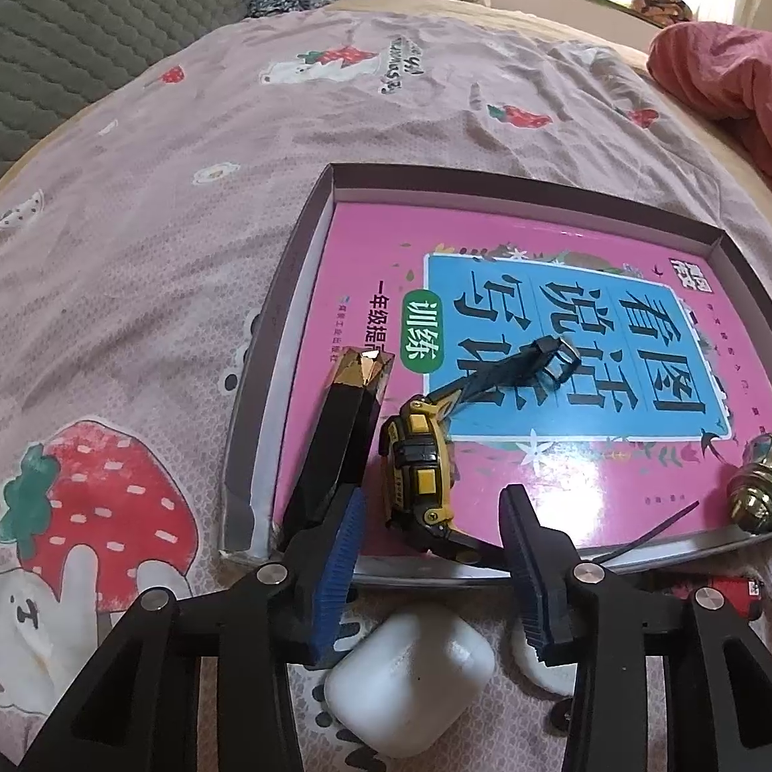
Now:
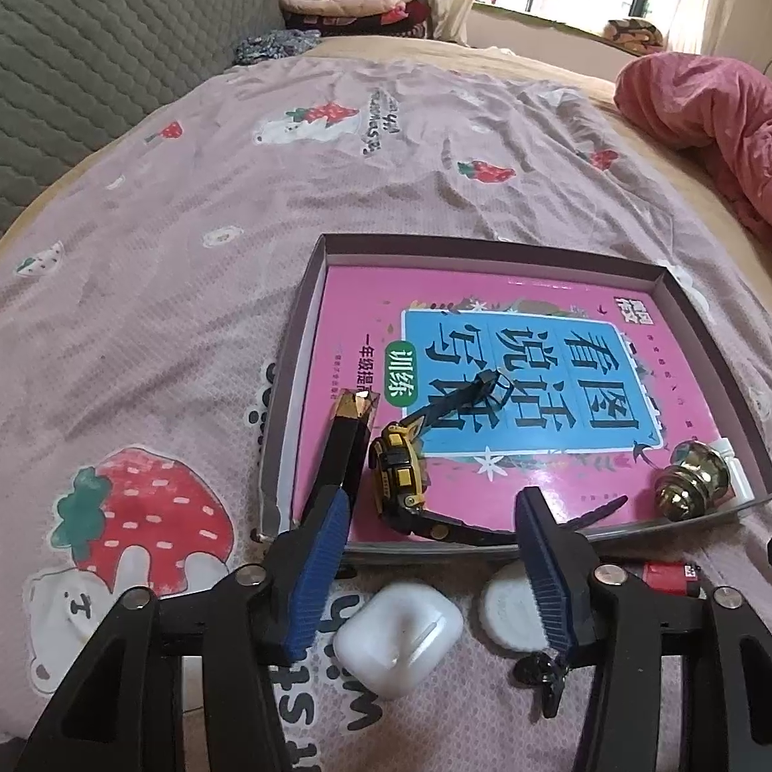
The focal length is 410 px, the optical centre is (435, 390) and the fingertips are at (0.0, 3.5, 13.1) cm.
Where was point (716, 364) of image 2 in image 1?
out of view
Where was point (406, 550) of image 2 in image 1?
[422, 569]
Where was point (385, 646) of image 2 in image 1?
[391, 693]
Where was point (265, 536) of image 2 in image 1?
[226, 550]
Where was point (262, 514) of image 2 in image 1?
[226, 518]
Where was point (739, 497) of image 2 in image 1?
out of view
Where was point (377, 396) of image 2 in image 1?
[391, 358]
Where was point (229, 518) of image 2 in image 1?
[192, 516]
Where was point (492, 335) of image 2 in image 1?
[535, 289]
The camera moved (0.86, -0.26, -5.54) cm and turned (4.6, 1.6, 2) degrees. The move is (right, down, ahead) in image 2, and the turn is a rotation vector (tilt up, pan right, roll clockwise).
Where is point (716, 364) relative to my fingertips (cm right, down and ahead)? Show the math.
Match in image 1: out of view, so can't triangulate
Depth by eye ≈ 26.5 cm
Right of the camera ≈ 22.0 cm
Down from the camera ≈ -2.0 cm
Offset = (right, down, depth) - fingertips = (22.0, -2.0, 26.5) - (0.0, 3.5, 13.1) = (22.0, -5.5, 13.4) cm
Would the fingertips close on that exact spot? no
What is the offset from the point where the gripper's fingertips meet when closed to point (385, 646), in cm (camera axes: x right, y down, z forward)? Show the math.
Match in image 1: (391, 693)
Lens distortion: too large to triangulate
Depth by eye ≈ 15.3 cm
Right of the camera ≈ -2.2 cm
Down from the camera ≈ 11.2 cm
Offset = (right, down, depth) - fingertips = (-2.2, 11.2, 15.3) - (0.0, 3.5, 13.1) = (-2.2, 7.7, 2.2) cm
Would the fingertips close on that exact spot? no
